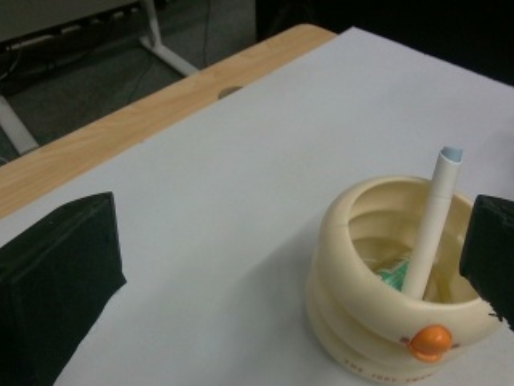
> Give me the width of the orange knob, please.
0.018 m
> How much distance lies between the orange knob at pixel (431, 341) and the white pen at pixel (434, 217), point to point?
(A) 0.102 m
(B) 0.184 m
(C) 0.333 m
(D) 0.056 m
D
